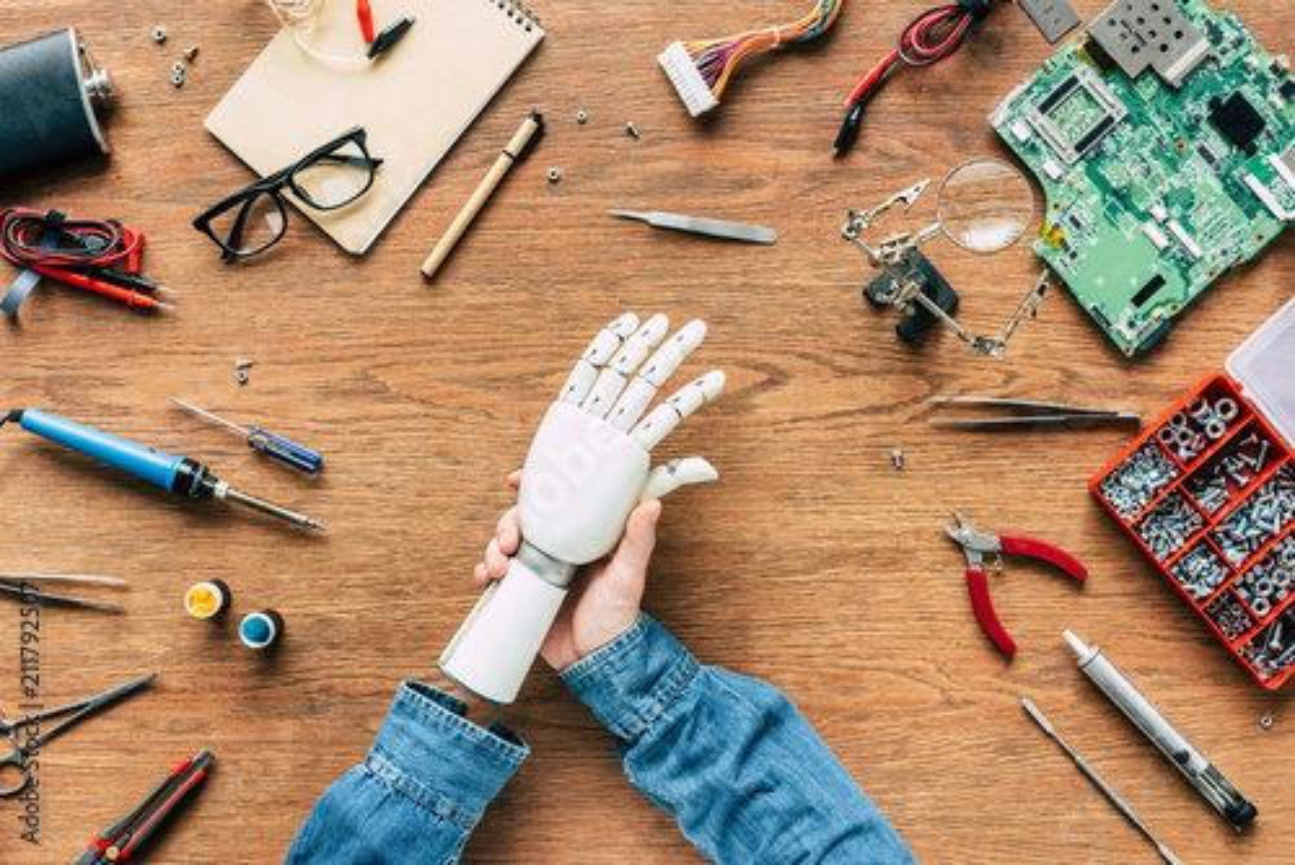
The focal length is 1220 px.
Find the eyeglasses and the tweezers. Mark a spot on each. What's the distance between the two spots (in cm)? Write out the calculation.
Eyeglasses: at (306, 187), depth ≈ 92.0 cm
Tweezers: at (1026, 413), depth ≈ 90.9 cm
Gap across the image ≈ 56.8 cm
Depth gap = 92.0 − 90.9 = 1.1 cm
Total distance = √(gap across the image² + depth gap²) = √(56.8² + 1.1²) = 56.8 cm
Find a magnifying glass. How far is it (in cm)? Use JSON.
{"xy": [982, 205], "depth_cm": 90.0}
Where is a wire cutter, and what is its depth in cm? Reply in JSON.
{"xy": [998, 550], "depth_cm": 89.8}
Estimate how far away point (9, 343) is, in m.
0.929
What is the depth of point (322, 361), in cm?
91.9
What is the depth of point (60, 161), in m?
0.920
